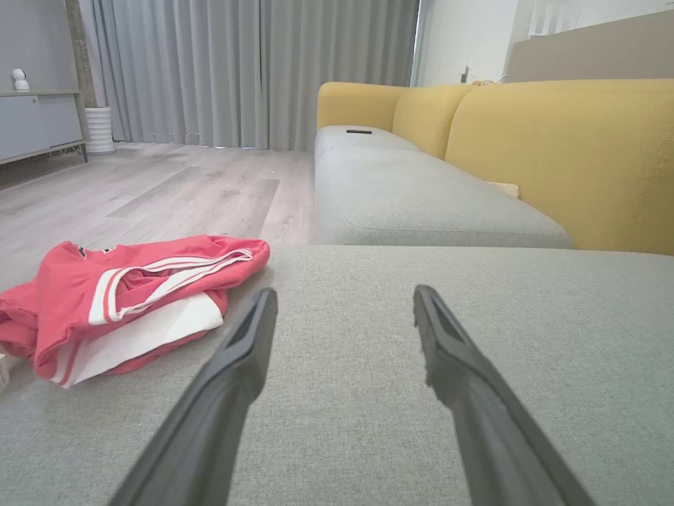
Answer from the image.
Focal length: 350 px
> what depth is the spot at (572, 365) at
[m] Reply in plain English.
The distance between the lens and the spot at (572, 365) is 0.289 m.
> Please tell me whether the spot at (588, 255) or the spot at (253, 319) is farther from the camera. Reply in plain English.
Between the spot at (253, 319) and the spot at (588, 255), the one that lies farther from the camera is the spot at (588, 255).
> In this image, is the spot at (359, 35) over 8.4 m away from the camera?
Nope
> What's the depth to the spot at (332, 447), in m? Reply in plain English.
Looking through the camera, the spot at (332, 447) is about 0.219 m away.
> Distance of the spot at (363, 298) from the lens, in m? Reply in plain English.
From the viewpoint of this photo, the spot at (363, 298) is 0.371 m away.
